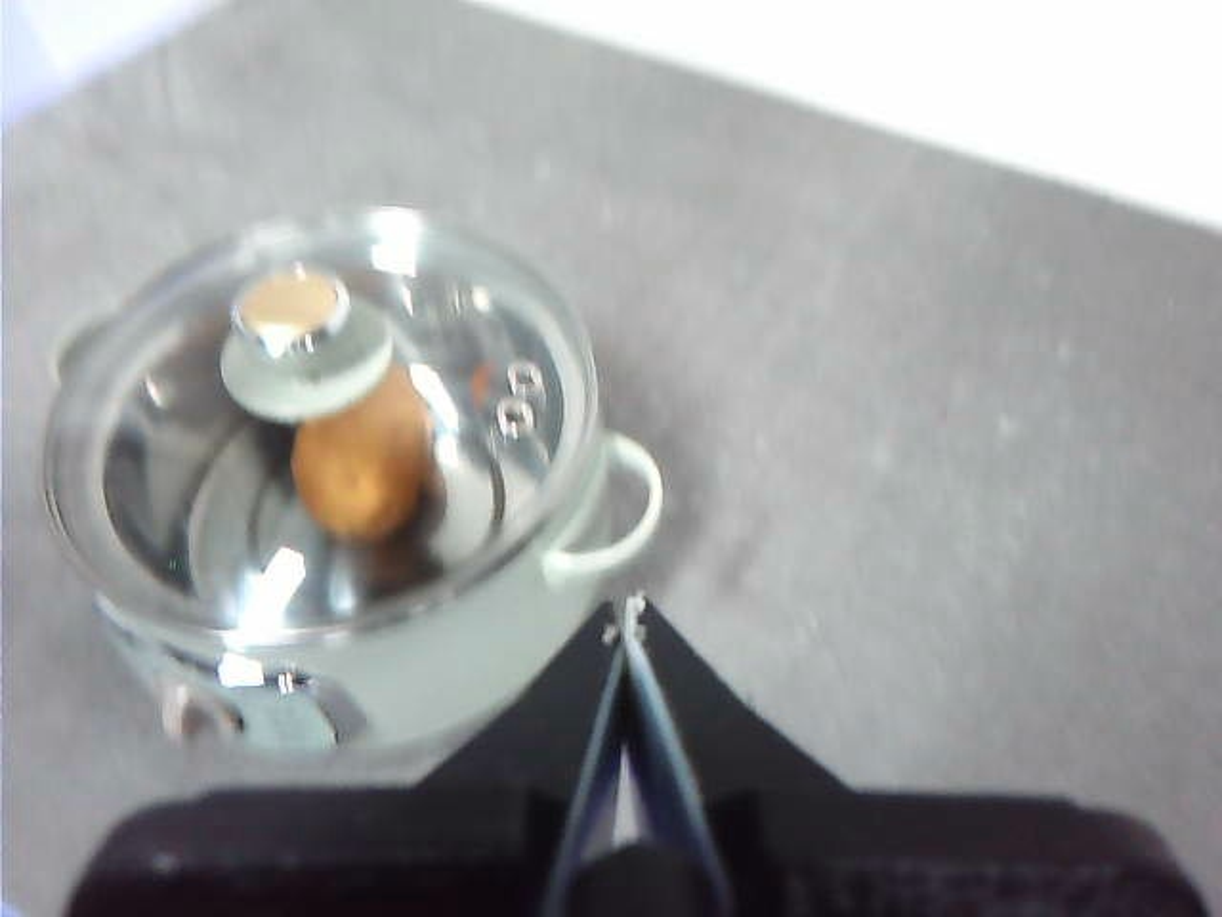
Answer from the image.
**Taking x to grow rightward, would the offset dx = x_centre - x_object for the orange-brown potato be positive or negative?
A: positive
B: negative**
A

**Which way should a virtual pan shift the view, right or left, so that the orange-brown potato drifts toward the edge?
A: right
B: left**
A

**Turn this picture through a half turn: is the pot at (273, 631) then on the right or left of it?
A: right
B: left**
A

